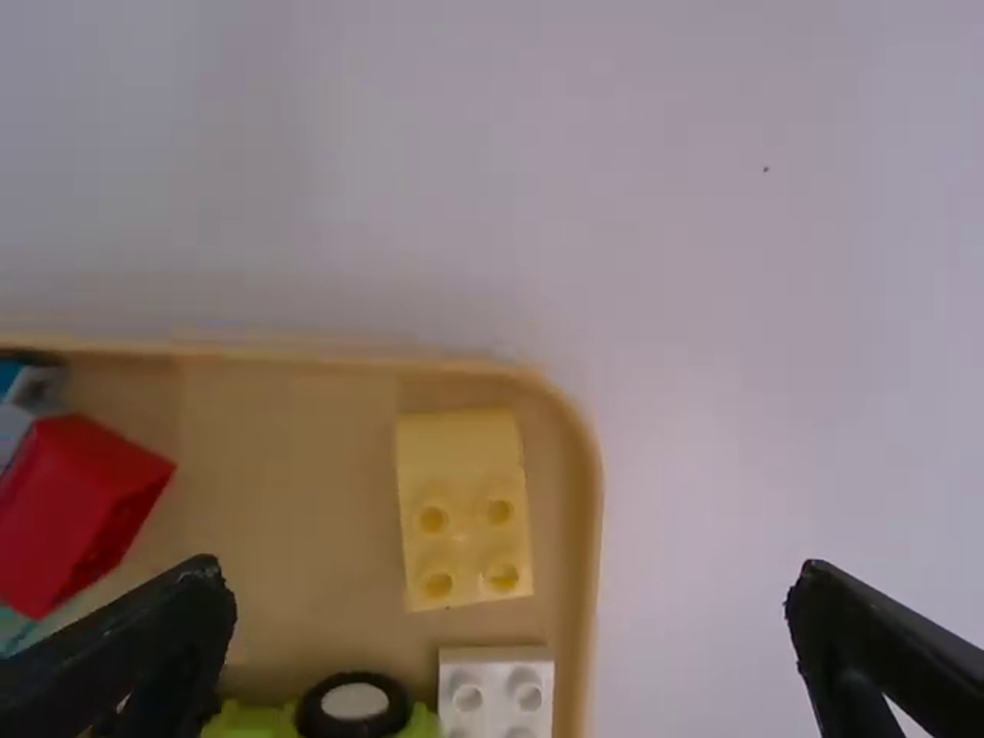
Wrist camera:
the corner block_width (mm):
32
longest extent of the corner block (mm):
49
depth to the tan tray (mm):
172
